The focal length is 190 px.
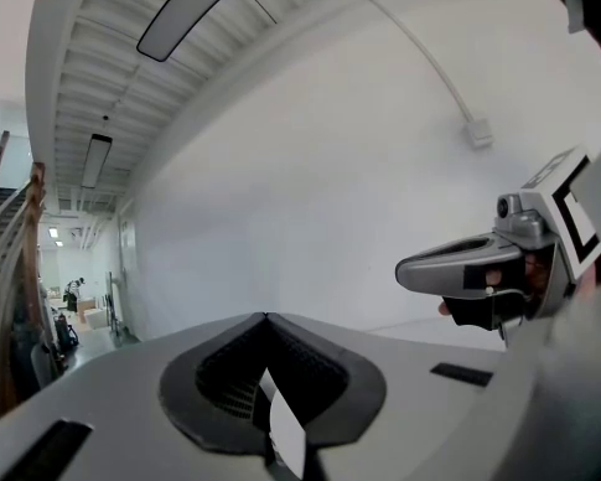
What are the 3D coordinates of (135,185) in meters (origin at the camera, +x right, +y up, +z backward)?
(-2.238, 0.732, -1.887)

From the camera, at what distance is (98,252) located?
2.920 meters

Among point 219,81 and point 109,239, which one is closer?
point 219,81

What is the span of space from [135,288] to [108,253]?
6.188ft

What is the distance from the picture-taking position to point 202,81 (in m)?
1.109

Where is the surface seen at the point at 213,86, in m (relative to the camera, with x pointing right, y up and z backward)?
(-0.637, 1.210, -1.072)

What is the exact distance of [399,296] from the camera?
2.175 ft

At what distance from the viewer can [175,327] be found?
4.747 ft

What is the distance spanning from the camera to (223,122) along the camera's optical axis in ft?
3.358

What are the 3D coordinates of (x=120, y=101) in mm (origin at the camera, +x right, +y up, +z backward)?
(-1552, 1235, -915)

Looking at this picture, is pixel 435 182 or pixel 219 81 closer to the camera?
pixel 435 182

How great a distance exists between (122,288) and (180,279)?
245.7 centimetres

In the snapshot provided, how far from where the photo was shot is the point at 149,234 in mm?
1628

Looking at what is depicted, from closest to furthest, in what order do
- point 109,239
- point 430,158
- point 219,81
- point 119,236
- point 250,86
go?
point 430,158
point 250,86
point 219,81
point 119,236
point 109,239

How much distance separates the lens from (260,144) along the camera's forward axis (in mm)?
898

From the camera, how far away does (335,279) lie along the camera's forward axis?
0.769 metres

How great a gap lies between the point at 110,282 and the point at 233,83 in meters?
3.854

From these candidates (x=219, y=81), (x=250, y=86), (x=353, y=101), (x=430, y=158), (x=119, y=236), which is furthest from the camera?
(x=119, y=236)

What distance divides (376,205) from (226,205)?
80.9cm

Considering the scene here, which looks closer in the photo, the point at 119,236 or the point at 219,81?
the point at 219,81

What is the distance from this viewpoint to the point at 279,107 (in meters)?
0.832

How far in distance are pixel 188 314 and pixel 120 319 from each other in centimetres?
307.3

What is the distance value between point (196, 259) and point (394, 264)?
3.967 ft
